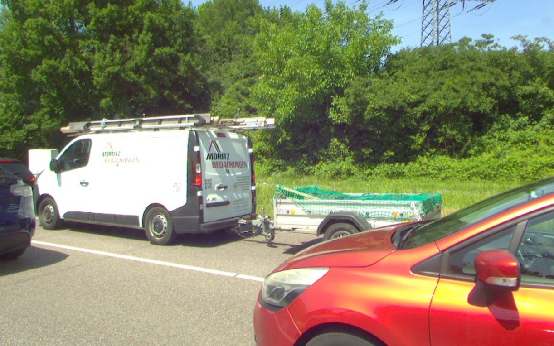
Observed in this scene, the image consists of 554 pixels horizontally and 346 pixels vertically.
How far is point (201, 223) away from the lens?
720 centimetres

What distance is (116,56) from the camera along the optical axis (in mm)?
21994

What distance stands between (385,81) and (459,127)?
3.56 m

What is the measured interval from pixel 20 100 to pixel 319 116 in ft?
64.3

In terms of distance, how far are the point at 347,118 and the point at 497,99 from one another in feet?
20.2

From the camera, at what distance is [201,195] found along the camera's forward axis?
718 cm

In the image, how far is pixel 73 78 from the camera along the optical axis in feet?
75.7

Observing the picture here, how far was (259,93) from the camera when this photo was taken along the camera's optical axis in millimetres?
19605

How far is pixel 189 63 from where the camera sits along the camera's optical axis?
78.6 feet

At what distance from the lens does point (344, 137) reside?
19.4m

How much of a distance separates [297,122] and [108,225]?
1247cm

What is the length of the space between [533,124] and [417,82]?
4.86m

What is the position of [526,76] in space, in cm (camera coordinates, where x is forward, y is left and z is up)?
(1843, -1020, 382)

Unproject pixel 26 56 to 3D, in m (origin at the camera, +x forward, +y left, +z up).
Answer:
(22.83, 13.21, 5.89)

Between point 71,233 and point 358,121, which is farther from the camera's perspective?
point 358,121

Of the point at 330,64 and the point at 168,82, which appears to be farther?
the point at 168,82

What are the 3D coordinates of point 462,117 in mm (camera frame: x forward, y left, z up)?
(17734, -7314, 2120)

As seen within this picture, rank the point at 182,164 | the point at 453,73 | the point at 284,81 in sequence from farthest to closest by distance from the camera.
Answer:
the point at 284,81, the point at 453,73, the point at 182,164

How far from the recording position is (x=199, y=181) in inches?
283

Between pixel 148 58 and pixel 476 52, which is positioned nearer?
pixel 476 52

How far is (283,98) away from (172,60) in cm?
918

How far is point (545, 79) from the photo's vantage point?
58.6ft

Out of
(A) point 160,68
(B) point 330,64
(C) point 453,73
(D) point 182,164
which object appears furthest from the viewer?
(A) point 160,68
